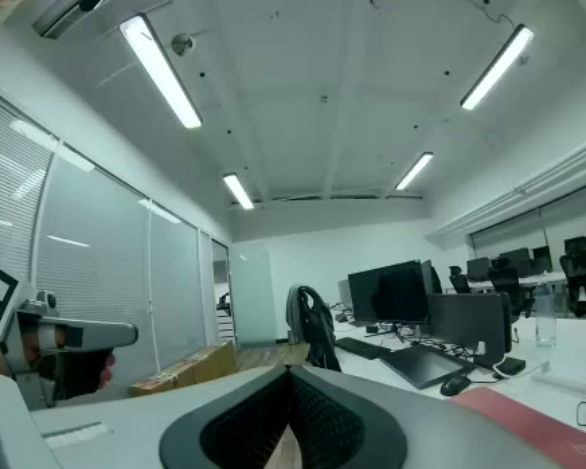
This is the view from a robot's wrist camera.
how far away is pixel (215, 100) from the camera in this shot
Roughly is fine. Say it as you would aloud.
Eight feet
For this image, determine the depth of pixel (356, 331). Roughly is fine. Say it as you would aloud.
Five feet
Estimate the distance between the camera and pixel (346, 254). Roughly is fine. Say it as you would aloud.
Fifteen feet
How much distance separates the camera from pixel (198, 380)? Roughly is fine. Say it as you would aloud.
Six feet
Which object has the greater depth, pixel (458, 362) or pixel (430, 273)?
Pixel (430, 273)
Is pixel (116, 333) in excess of 0.2 feet from the lens? True or false?
True
What distance is there between pixel (215, 100) and pixel (458, 362)? Roughly is fine. Say it as you would aloud.
Eleven feet
